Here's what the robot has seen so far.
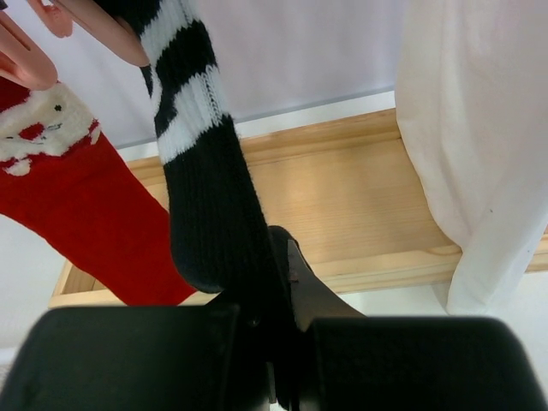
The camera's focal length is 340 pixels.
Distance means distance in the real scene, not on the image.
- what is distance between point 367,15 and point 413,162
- Roughly 24.3 cm
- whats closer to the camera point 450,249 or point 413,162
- Point 450,249
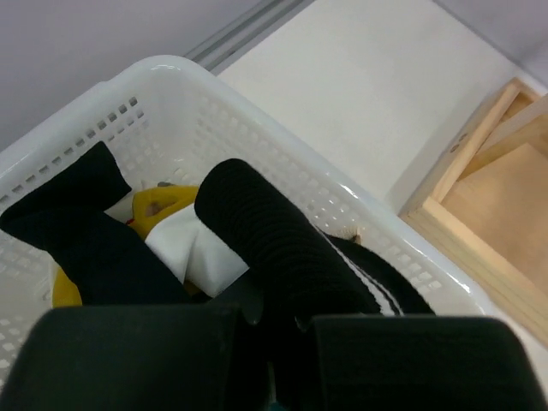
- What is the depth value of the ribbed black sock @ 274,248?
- Roughly 9.6 cm
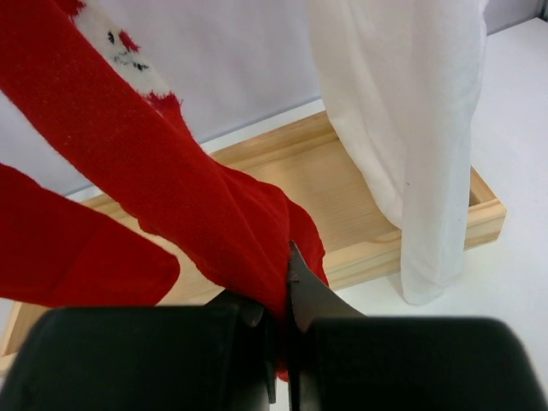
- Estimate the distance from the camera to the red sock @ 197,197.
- Roughly 8.0 cm
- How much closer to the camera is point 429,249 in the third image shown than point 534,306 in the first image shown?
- 6.6 cm
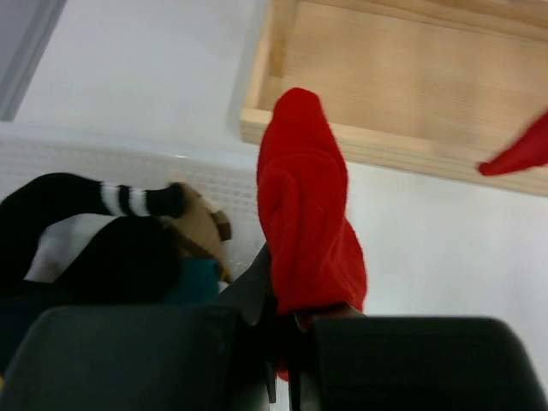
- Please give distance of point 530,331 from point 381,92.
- Roughly 31.0 cm
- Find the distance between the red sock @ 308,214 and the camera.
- Roughly 8.0 cm
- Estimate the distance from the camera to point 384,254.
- Roughly 35.9 cm
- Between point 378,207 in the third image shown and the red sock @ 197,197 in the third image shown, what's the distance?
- Roughly 34.1 cm
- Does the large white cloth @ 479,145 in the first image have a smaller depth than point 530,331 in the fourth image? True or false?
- True
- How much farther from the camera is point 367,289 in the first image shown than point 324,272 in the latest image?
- 29.1 cm
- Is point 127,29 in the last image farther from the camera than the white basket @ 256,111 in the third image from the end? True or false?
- True
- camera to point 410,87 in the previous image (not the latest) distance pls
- Roughly 17.9 cm
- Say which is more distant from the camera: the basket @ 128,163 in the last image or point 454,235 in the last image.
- Point 454,235 in the last image
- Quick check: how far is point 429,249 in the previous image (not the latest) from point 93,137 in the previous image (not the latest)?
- Roughly 24.8 cm
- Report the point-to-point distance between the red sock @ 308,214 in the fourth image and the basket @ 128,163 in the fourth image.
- Roughly 24.5 cm
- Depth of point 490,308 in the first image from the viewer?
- Roughly 31.9 cm
